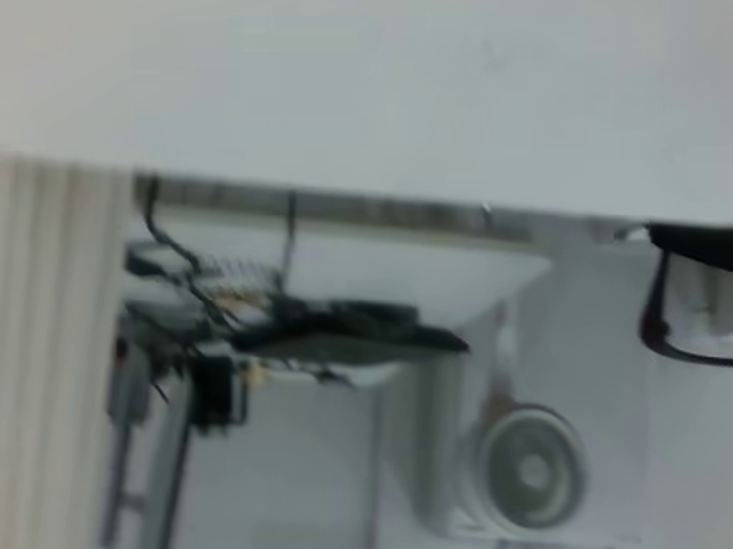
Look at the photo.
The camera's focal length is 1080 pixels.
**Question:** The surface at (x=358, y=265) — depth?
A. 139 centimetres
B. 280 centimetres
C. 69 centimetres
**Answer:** A

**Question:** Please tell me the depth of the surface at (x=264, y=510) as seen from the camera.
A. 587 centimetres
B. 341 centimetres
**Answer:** B

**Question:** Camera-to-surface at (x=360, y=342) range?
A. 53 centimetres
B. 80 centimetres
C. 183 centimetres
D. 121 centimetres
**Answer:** C

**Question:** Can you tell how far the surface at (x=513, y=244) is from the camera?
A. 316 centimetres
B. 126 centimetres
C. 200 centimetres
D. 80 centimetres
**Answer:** B

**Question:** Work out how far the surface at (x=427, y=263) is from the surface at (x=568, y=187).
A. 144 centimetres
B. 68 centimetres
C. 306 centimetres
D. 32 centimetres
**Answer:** B

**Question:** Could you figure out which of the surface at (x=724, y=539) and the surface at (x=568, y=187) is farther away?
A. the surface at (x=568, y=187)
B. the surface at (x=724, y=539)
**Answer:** B

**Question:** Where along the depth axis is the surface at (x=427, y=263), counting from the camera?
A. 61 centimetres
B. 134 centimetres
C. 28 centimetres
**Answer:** B

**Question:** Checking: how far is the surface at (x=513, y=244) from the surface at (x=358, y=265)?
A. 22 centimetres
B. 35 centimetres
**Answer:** A

